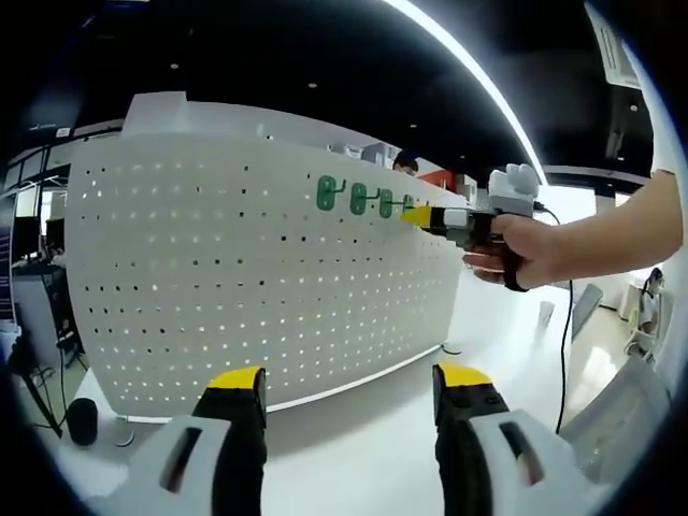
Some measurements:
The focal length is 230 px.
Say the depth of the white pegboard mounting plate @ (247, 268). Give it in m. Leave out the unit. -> 0.240
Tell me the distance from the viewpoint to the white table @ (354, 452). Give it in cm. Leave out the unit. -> 21.9
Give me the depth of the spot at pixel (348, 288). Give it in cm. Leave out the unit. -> 32.3
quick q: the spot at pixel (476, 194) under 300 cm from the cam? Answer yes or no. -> no
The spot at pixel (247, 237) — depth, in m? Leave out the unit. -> 0.234
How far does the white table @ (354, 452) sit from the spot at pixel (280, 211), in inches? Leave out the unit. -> 12.5
